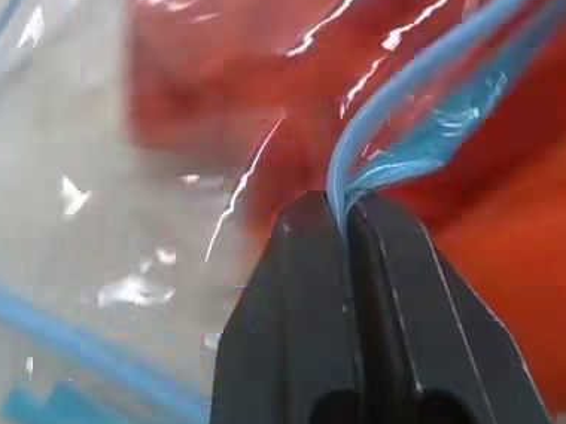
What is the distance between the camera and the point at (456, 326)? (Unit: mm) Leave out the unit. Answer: 65
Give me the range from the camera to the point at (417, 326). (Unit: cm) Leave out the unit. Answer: 6.4
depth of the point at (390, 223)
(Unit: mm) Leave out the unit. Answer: 78
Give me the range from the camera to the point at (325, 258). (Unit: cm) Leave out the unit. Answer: 7.1
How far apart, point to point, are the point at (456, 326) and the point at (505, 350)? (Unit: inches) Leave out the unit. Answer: 0.2
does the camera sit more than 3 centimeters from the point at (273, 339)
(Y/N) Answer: Y.
